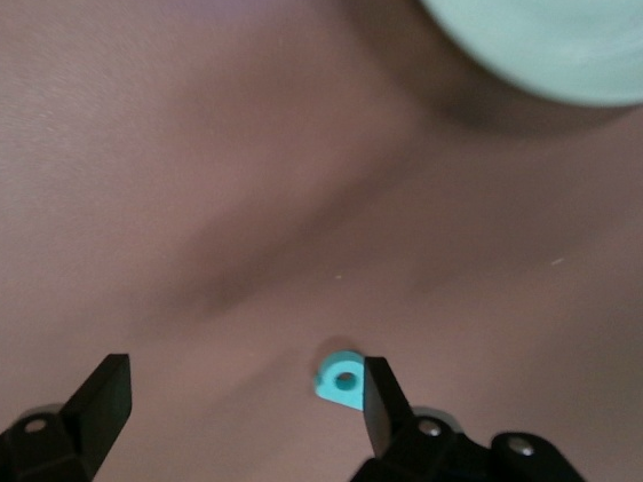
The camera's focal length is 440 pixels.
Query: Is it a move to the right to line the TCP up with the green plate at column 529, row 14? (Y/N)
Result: Y
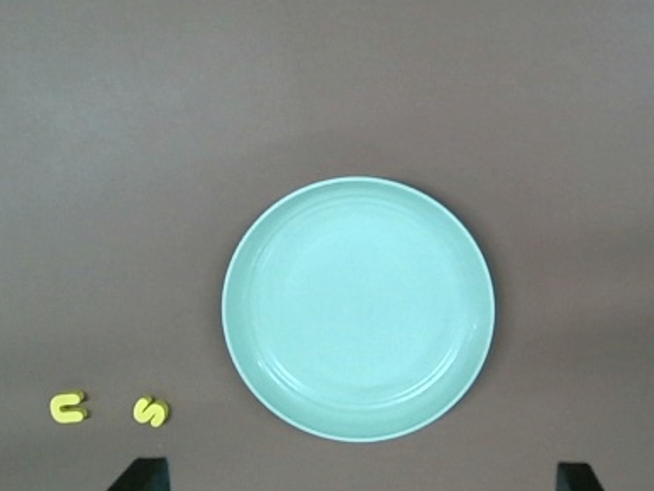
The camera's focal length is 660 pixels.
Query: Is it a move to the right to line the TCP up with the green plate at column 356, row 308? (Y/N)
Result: N
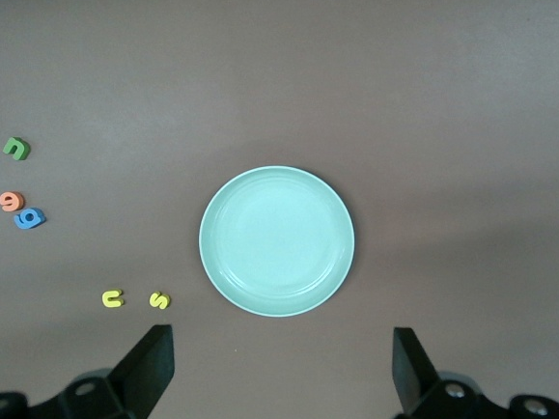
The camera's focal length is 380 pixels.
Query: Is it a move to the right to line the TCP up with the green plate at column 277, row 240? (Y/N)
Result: N
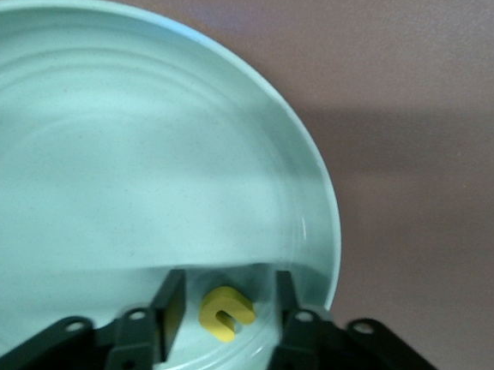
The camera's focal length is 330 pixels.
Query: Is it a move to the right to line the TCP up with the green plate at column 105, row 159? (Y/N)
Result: N
